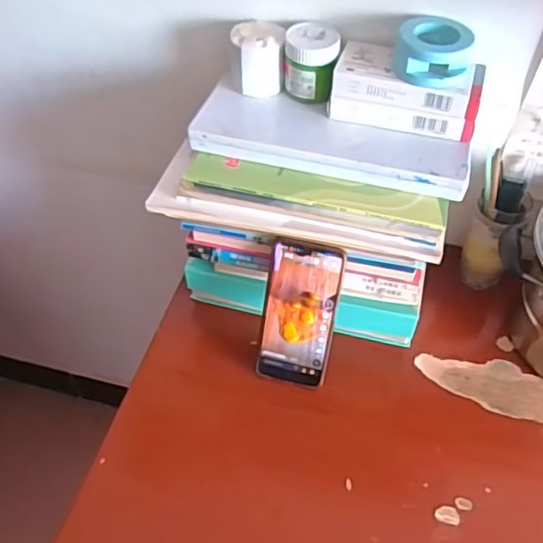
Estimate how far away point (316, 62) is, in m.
0.594
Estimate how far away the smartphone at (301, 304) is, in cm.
62.9
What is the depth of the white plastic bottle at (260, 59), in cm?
63.4
